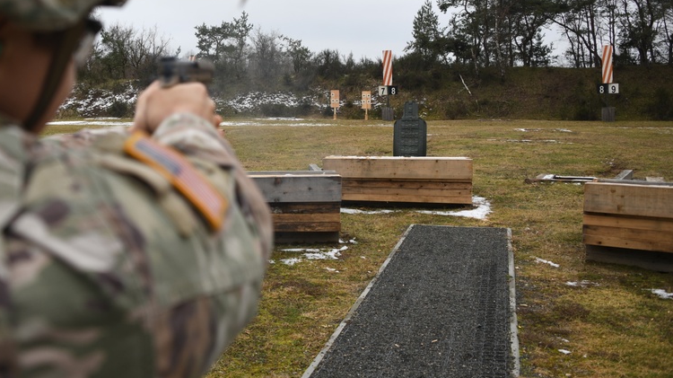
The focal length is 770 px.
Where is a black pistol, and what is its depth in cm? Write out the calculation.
Pixel: (184, 71)
Edge pixels: (159, 71), (213, 71)
Size in the image = 213 − 159 = 54 px
True size ≈ 7.8 cm
Depth = focal length × true size / size in the image = 770 × 7.8 / 54 = 111.2 cm
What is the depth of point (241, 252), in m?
0.870
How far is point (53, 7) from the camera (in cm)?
82.7
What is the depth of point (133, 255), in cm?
75.0
